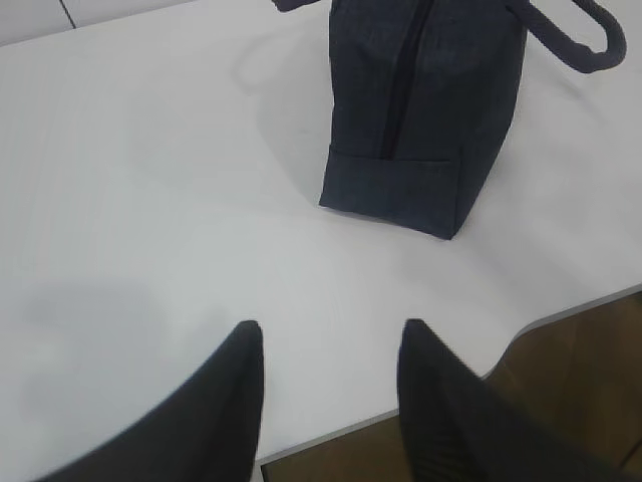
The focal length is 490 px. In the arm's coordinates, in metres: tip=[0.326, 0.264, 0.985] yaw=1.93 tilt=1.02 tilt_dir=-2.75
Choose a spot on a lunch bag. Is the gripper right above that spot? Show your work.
Lunch bag: pixel (411, 130)
Where the gripper would land: below the image
Offset right in the image ≈ 0.056 m
Offset up in the image ≈ 0.228 m
Image right, in the arm's axes = (cos(yaw), sin(yaw)) = (cos(1.93), sin(1.93)) = (-0.352, 0.936)
Image up, in the arm's axes = (-sin(yaw), cos(yaw)) = (-0.936, -0.352)
Move = offset right × image right + offset up × image up = 0.056 × (-0.352, 0.936) + 0.228 × (-0.936, -0.352) = (-0.233, -0.028) m
Target = tip + move = (0.326, 0.264) + (-0.233, -0.028) = (0.093, 0.236) m
Distance to move = √((-0.233)² + (-0.028)²) = 0.235 m
Lined up (within 0.02 m)? 0.235 ≥ 0.02, so no
